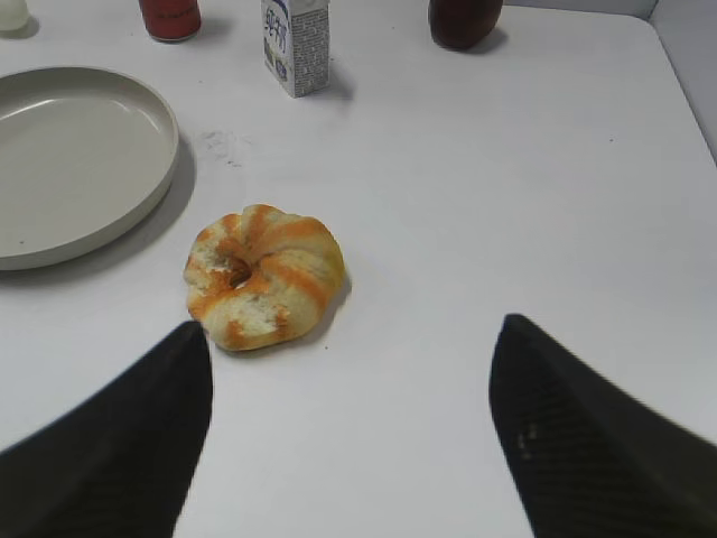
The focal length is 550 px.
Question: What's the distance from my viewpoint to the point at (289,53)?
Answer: About 47.7 cm

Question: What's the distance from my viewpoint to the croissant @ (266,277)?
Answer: About 33.6 cm

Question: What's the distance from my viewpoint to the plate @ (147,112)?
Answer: About 47.1 cm

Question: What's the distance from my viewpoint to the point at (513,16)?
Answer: About 61.0 cm

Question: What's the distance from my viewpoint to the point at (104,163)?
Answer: About 43.7 cm

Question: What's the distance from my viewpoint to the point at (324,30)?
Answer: About 47.8 cm

